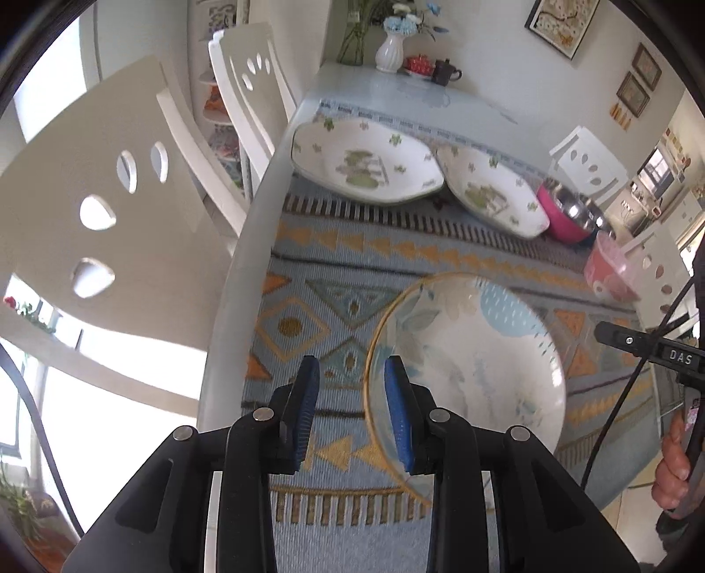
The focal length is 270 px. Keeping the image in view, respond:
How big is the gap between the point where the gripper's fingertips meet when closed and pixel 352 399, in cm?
7.1

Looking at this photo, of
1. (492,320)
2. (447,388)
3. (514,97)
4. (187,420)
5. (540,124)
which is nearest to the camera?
(447,388)

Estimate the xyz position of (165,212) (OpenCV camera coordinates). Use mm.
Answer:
(-228, -101, 267)

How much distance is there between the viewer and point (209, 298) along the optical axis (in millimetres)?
357

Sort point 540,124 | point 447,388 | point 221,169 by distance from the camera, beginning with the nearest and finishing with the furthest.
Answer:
point 447,388 → point 221,169 → point 540,124

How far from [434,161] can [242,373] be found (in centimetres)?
32.4

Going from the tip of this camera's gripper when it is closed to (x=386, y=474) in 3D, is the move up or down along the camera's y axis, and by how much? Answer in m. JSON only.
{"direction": "down", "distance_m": 0.094}

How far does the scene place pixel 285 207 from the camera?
266 millimetres

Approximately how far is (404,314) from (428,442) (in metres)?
0.137

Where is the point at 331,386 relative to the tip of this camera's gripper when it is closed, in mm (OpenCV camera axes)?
(-13, 32, 59)

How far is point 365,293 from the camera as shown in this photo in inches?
9.21

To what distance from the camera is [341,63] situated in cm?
66.4

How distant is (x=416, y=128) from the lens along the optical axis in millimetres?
433

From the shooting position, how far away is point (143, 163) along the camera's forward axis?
21.8cm

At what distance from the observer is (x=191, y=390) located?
0.274 meters

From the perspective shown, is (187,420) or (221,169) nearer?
(187,420)

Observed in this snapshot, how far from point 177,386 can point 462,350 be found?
305mm

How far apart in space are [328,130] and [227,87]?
0.256 metres

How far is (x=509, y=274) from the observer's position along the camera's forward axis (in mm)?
283

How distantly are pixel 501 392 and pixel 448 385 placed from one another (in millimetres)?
55

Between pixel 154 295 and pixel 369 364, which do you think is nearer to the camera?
pixel 369 364

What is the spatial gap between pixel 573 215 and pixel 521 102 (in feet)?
2.866

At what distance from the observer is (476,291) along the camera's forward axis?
22.5 cm

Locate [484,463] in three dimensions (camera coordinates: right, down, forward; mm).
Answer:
(40, 51, 62)

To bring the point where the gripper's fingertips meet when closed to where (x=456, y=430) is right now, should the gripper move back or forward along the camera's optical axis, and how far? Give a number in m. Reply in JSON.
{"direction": "back", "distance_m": 0.063}

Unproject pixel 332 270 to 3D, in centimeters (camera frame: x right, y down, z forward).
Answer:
(-1.5, -2.1, 24.0)

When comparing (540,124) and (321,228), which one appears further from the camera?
(540,124)
